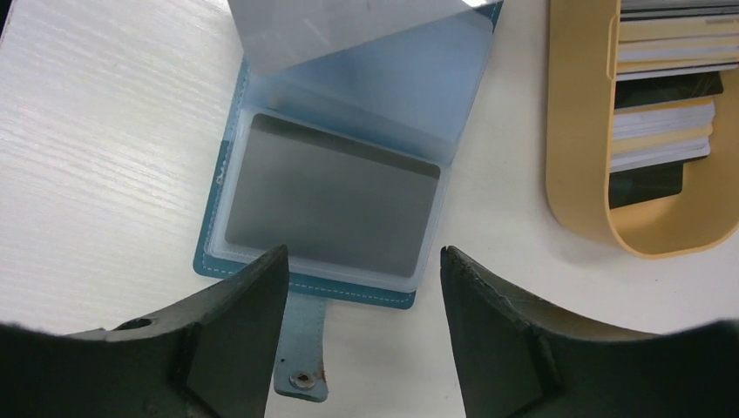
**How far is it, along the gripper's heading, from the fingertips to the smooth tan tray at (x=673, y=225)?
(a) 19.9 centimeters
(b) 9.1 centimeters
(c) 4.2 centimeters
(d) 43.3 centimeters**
(c) 4.2 centimeters

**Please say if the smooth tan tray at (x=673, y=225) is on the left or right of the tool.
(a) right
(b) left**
(a) right

